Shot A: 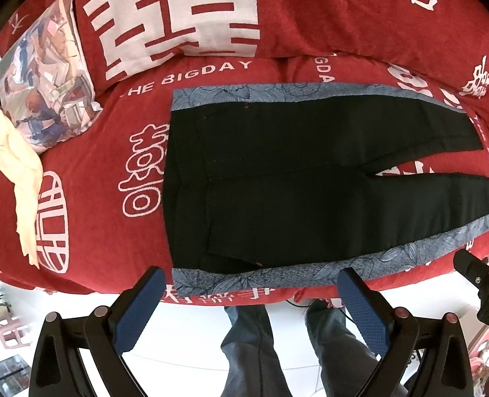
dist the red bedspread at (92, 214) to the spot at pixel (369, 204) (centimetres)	49.6
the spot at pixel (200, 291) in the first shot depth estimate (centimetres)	27.7
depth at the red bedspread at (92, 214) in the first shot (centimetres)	32.6
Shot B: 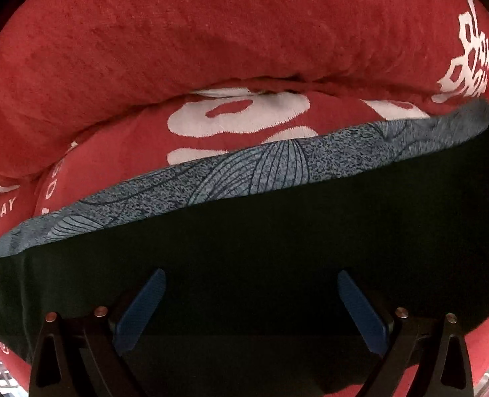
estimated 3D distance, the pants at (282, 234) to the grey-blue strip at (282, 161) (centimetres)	4.9
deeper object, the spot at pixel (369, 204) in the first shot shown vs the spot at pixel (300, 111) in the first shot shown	spot at pixel (300, 111) in the first shot shown
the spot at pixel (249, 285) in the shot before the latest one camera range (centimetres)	27.4
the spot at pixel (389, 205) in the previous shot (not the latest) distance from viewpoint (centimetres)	26.9
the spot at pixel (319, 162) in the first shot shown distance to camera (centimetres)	30.2
